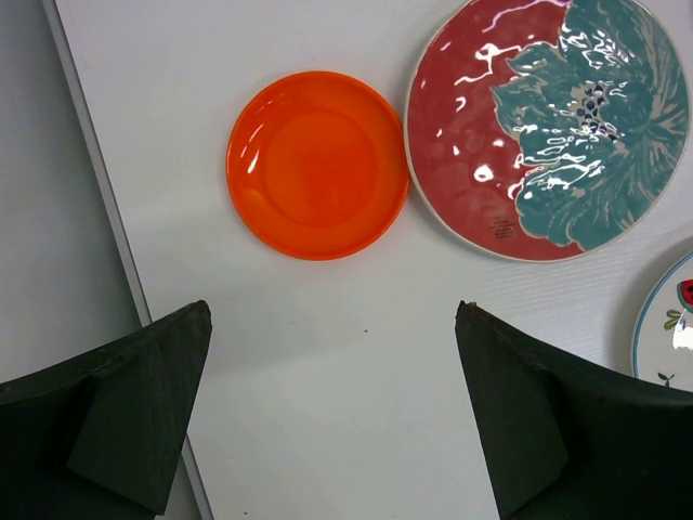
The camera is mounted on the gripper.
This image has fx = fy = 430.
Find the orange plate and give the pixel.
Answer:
(x=316, y=165)
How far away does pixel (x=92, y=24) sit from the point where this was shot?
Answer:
359 mm
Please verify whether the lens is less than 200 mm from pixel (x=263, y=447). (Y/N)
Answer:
N
